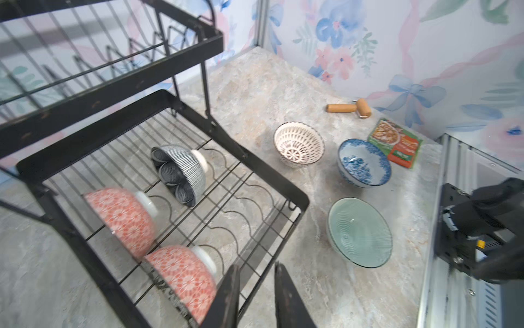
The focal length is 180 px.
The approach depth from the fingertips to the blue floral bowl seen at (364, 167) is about 0.332 m.
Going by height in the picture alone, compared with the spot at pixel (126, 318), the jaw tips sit higher.
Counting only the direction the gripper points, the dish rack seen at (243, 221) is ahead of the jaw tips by 0.207 m.
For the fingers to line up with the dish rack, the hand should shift 0.029 m left.
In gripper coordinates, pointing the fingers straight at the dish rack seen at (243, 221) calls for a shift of 0.029 m left and 0.158 m down.
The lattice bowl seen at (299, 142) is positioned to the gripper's right.
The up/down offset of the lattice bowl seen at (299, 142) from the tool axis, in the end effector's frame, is 0.067 m down.
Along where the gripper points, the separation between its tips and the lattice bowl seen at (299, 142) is 0.366 m.
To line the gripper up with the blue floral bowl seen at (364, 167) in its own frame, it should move 0.258 m right and 0.114 m down.
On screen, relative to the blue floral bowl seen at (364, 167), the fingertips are lower.
